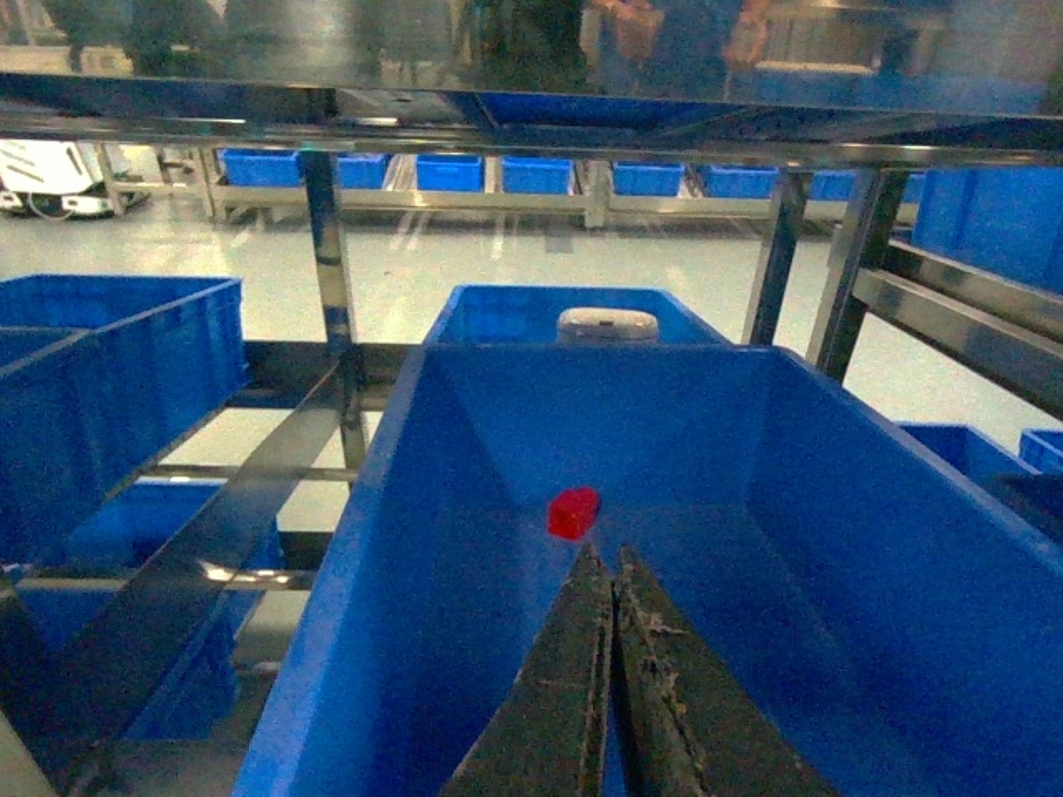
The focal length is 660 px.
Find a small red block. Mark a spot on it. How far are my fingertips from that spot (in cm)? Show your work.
Where the fingertips would meet: at (601, 559), depth ≈ 10.1 cm
Small red block: at (575, 515), depth ≈ 61.7 cm
Forward = object depth − fingertip depth = 61.7 − 10.1 = 51.6 cm
Right of the fingertips ≈ 2.2 cm
Down from the fingertips ≈ 7.6 cm
Straight-line distance = √(forward² + right² + down²) = √(51.6² + 2.2² + 7.6²) = 52.2 cm
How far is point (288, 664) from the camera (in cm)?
24.3
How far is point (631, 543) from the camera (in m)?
0.621
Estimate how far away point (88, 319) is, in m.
1.038
